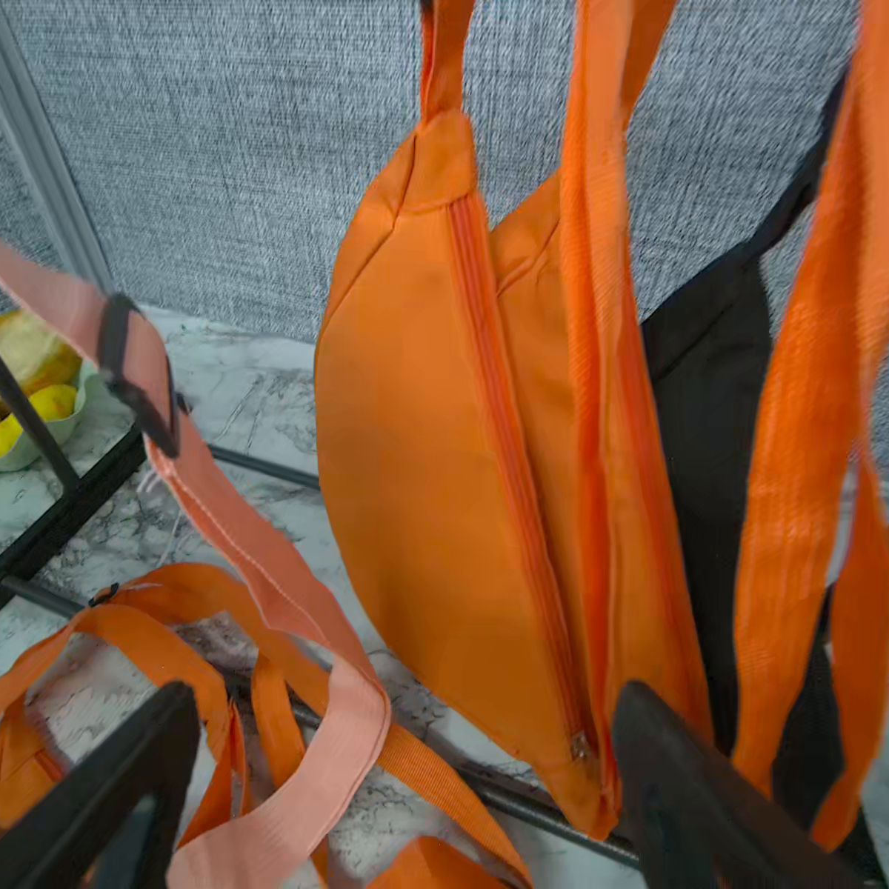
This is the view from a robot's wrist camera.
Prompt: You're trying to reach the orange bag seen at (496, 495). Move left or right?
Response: right

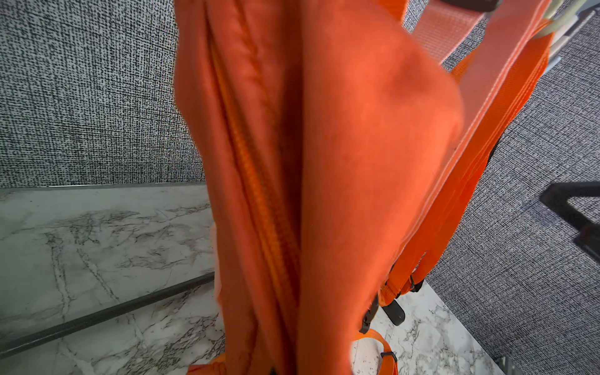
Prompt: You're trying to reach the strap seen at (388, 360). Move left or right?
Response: right

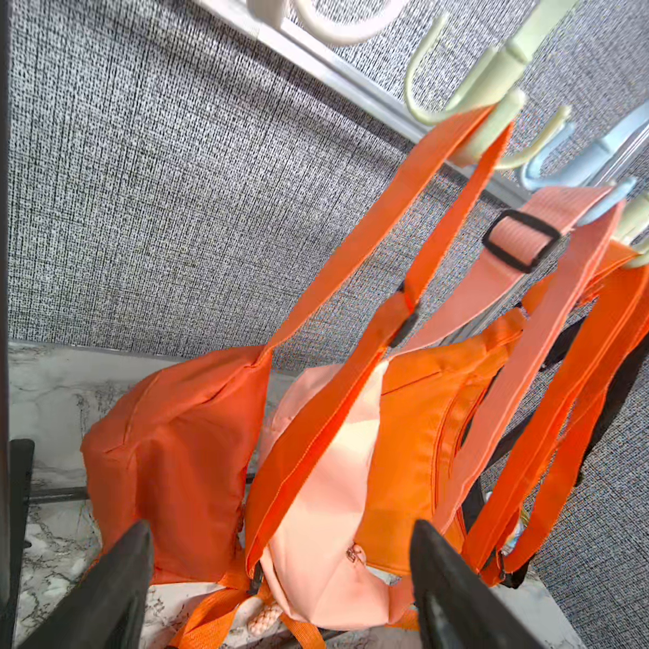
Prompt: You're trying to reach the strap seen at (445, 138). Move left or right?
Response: right

